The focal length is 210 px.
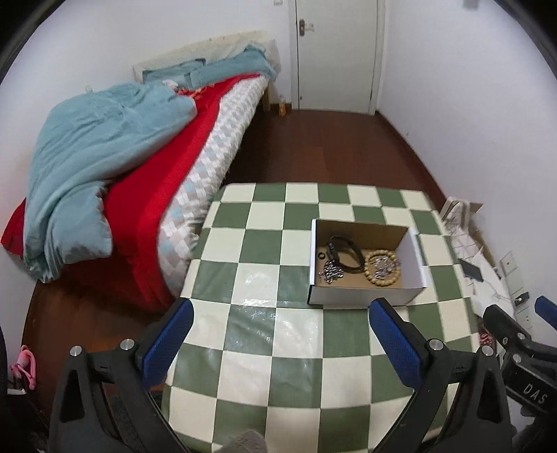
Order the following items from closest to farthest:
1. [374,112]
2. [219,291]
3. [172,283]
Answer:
[219,291], [172,283], [374,112]

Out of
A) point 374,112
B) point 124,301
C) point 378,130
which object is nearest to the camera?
point 124,301

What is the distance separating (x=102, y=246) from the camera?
0.342m

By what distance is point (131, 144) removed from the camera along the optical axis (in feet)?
1.626

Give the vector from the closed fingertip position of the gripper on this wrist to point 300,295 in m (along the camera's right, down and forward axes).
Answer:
(0.034, 0.061, 0.207)

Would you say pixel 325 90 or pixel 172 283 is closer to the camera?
pixel 172 283

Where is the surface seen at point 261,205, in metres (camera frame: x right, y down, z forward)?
(-0.041, -0.069, 0.468)

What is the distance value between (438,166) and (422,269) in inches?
47.85

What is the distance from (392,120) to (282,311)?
6.746ft

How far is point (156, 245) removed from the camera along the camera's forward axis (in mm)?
391

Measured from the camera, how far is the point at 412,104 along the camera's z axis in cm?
118.6

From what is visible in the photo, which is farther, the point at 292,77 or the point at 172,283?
the point at 292,77

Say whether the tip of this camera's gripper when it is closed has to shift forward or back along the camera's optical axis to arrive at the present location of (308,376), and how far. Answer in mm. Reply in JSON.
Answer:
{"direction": "forward", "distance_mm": 125}

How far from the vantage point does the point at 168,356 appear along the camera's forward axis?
2.99 inches

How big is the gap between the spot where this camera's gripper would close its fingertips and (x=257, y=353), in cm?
20.7

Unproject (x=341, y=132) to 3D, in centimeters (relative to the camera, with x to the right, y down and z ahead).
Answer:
(52.7, -90.1, 163.8)

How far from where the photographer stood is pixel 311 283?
273 mm

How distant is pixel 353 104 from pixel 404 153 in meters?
0.894

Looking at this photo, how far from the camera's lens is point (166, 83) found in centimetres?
129.5

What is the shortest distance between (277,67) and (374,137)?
115.7cm

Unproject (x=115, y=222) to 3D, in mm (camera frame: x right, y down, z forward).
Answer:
(-381, -32, 383)

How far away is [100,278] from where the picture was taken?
0.484m

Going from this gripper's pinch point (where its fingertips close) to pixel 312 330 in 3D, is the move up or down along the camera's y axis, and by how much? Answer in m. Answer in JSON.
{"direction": "down", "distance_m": 0.108}

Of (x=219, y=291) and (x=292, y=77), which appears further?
(x=292, y=77)

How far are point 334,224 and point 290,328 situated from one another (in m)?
0.180

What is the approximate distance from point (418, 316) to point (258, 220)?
1.188 ft

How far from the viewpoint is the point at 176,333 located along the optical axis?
87 mm
